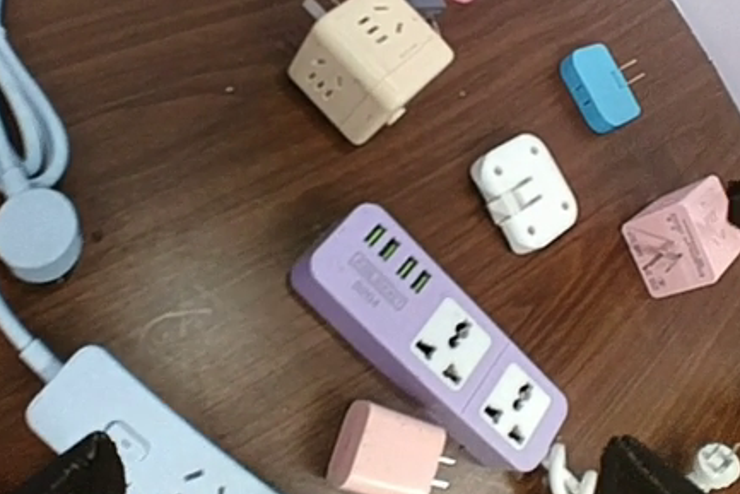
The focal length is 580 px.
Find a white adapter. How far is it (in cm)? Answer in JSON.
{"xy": [371, 50], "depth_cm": 26.9}
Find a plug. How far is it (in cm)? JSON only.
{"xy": [597, 82], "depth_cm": 39.9}
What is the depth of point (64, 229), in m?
0.21
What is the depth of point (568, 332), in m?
0.33
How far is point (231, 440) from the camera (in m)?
0.24
